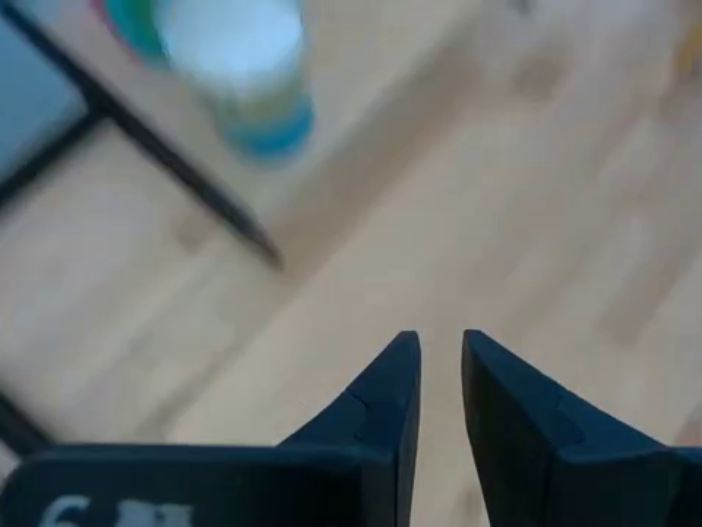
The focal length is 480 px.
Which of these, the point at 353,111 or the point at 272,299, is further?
the point at 353,111

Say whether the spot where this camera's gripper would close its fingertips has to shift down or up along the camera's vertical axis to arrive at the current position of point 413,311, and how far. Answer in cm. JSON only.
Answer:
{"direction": "down", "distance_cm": 2.6}

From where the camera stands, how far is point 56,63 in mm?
471

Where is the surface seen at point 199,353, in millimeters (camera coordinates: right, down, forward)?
(-136, 81, 440)

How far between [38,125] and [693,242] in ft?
2.200

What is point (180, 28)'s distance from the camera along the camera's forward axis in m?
0.228

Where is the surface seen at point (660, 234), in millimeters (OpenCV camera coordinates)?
(335, -31, 484)

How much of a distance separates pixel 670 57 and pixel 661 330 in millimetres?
317

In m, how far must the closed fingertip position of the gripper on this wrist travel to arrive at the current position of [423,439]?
0.364

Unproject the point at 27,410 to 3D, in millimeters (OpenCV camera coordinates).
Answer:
(-276, 126, 425)

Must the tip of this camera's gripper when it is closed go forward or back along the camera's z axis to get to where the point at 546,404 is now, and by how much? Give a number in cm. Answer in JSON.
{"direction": "back", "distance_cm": 4.1}

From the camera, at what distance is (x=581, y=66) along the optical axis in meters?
0.510

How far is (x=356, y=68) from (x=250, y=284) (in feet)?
0.806

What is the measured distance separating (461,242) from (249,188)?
214 mm

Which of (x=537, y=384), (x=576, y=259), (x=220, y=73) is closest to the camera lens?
(x=537, y=384)

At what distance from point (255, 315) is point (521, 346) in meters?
0.259

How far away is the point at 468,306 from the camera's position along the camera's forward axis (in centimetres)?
46.0

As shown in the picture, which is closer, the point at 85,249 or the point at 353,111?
the point at 85,249

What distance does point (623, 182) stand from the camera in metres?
0.491

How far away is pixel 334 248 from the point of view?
462mm

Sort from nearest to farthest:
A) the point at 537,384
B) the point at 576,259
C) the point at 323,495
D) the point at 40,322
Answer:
1. the point at 323,495
2. the point at 537,384
3. the point at 40,322
4. the point at 576,259

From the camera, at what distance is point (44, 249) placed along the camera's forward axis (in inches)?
17.51

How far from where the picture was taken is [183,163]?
1.525 feet

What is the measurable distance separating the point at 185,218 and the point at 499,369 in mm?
421

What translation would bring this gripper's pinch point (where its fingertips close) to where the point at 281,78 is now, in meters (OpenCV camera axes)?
(-0.052, -0.108, 0.121)

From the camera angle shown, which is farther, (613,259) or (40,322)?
(613,259)

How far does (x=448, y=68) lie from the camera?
0.499 metres
